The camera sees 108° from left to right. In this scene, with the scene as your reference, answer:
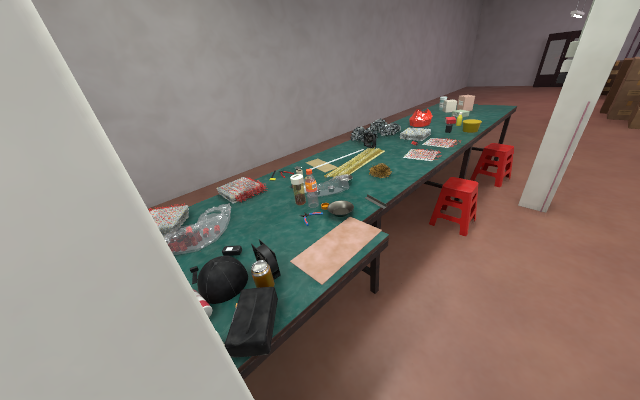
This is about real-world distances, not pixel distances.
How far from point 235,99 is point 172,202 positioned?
1.750m

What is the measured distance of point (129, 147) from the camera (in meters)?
2.860

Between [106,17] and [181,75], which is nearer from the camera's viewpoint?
[106,17]

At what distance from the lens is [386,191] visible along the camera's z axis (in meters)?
1.424

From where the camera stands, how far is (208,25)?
9.937 feet

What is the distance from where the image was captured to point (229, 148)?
12.146 feet

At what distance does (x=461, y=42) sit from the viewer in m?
8.081

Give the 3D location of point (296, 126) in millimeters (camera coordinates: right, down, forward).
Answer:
(-444, -1388, 4448)

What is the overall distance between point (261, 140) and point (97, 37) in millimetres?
2165

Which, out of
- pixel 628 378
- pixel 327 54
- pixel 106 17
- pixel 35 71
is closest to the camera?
pixel 35 71

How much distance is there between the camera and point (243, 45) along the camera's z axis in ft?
11.107

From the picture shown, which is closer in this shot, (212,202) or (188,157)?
(212,202)

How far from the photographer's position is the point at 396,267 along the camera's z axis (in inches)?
73.67

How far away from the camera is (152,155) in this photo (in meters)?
3.043

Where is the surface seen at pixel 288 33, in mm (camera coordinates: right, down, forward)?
(-507, -2678, 3788)

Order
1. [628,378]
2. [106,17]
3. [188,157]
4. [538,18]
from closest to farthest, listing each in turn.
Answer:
[628,378] → [106,17] → [188,157] → [538,18]

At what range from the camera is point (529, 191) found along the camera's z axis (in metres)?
2.280

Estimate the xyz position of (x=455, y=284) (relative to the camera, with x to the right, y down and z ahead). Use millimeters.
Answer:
(968, 604, 1683)

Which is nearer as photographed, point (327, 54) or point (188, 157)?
point (188, 157)

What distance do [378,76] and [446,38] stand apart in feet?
11.971

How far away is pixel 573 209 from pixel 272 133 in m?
3.977

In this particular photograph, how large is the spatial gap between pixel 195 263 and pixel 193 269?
0.060 metres
